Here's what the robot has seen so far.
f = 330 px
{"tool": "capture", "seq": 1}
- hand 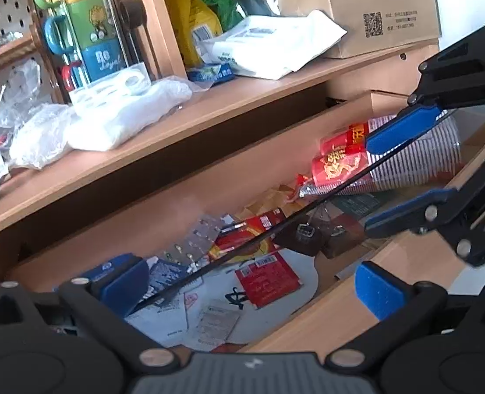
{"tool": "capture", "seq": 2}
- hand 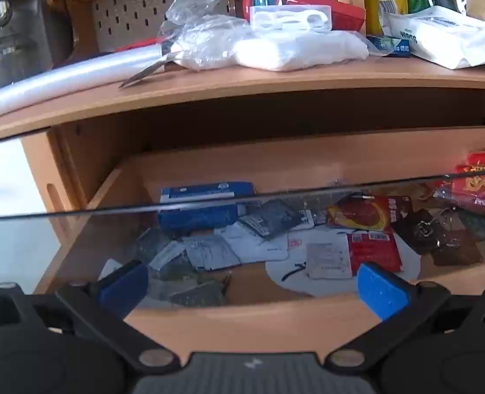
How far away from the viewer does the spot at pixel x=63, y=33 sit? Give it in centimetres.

The spot at pixel x=63, y=33 appears at a camera distance of 44.4 centimetres.

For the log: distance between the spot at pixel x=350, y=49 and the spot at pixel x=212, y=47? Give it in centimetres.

The estimated distance from the spot at pixel x=212, y=47 to the spot at pixel x=350, y=49 is 13.6 centimetres.

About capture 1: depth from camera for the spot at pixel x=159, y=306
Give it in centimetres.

The range from the camera to the spot at pixel x=159, y=306 is 39.0 centimetres.

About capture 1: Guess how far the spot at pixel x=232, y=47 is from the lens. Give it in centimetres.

The camera depth at the spot at pixel x=232, y=47 is 35.8 centimetres.

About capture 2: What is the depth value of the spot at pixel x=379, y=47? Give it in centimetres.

The depth of the spot at pixel x=379, y=47 is 33.4 centimetres.

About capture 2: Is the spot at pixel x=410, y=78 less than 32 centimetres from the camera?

Yes.

